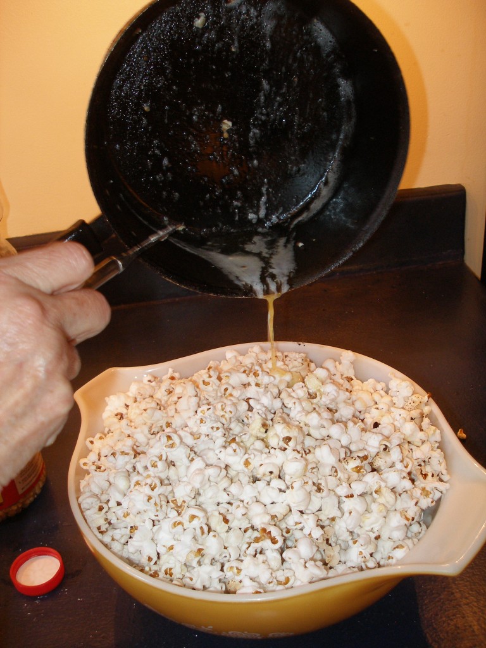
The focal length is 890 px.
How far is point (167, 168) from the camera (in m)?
0.567
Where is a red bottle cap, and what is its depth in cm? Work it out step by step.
Location: (37, 571)
Opposite edges: (12, 583), (61, 559)
Apparent size = √((61 − 12)² + (583 − 559)²) = 55 px
Actual size ≈ 3.7 cm
Distance = focal length × actual size / apparent size = 890 × 3.7 / 55 = 59.9 cm
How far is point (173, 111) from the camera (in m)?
0.552
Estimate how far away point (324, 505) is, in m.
0.563
